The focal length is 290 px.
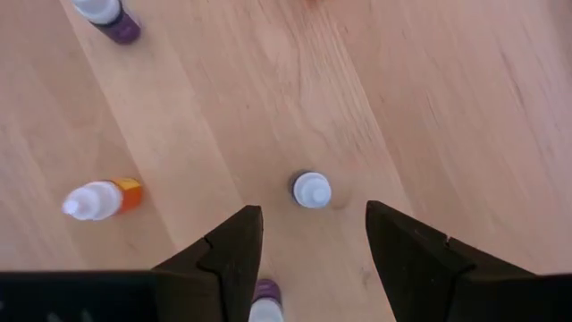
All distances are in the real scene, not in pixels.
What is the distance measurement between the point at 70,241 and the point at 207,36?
0.462 feet

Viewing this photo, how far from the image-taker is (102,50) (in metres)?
0.16

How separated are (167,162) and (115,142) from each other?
0.03 meters

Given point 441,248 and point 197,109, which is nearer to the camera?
point 441,248

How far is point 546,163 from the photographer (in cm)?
19.7

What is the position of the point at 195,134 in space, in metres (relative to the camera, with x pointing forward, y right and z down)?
(0.169, -0.054, -0.016)

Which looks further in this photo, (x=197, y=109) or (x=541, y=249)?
(x=541, y=249)

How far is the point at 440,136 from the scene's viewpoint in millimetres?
188

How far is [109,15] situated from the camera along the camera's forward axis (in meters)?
0.14

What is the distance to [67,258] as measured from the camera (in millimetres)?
162

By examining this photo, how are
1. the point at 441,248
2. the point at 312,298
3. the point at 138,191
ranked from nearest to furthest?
the point at 441,248 < the point at 138,191 < the point at 312,298

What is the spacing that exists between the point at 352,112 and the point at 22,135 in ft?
0.62

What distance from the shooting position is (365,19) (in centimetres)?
18.0

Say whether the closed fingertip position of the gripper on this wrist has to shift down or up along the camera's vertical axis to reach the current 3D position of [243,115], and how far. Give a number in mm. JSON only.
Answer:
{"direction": "up", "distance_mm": 46}

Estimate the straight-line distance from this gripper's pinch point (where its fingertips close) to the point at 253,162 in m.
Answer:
0.07

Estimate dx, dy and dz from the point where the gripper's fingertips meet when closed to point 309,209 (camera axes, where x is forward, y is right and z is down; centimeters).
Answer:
(6.9, 0.3, 1.1)

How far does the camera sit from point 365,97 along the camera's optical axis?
181mm

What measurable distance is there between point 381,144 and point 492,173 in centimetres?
8.1

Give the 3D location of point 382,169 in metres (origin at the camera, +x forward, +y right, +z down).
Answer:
(0.183, 0.061, 0.005)

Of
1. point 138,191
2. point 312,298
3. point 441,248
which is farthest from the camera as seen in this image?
point 312,298

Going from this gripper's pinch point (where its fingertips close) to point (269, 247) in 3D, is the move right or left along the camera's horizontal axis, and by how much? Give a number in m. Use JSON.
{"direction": "left", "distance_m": 0.021}

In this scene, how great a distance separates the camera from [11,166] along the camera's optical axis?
0.518 feet

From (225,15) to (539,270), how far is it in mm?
266

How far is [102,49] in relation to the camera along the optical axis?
16.3 cm

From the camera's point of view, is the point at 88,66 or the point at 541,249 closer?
the point at 88,66

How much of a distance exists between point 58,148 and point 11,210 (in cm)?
4.2

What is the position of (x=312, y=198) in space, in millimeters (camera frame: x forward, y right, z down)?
(144, 12, 18)
